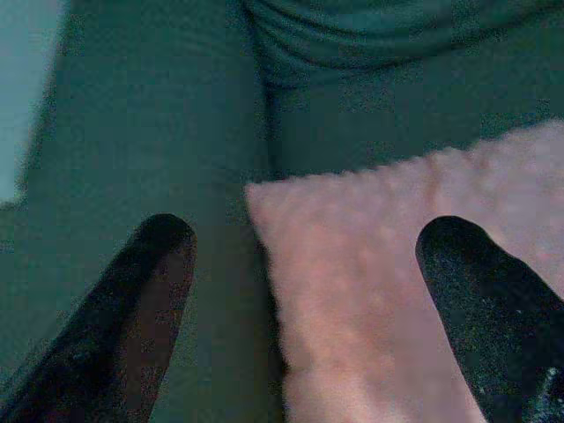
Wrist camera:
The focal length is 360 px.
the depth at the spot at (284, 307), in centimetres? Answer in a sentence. It's 20.7 centimetres away.
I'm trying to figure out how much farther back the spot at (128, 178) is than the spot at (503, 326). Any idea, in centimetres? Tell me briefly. Roughly 16.4 centimetres farther from the camera.
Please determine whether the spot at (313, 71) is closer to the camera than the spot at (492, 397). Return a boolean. false
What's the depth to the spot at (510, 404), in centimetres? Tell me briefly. 6.6 centimetres or so.
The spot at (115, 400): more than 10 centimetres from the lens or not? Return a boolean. false
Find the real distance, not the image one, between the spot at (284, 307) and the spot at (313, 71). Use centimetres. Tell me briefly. Estimated: 28.8 centimetres.
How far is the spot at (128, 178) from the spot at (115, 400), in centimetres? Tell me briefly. Around 19.4 centimetres.
